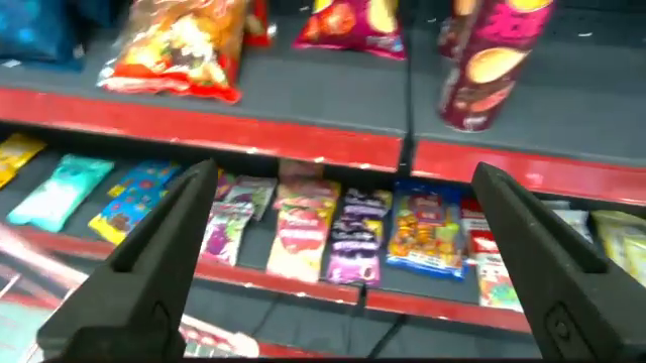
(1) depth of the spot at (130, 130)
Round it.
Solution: Its depth is about 42 centimeters.
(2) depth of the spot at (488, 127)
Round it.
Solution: Its depth is about 38 centimeters.
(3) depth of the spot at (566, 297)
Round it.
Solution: Its depth is about 8 centimeters.
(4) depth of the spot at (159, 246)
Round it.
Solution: Its depth is about 8 centimeters.
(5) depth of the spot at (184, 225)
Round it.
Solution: Its depth is about 10 centimeters.
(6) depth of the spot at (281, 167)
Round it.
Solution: Its depth is about 85 centimeters.
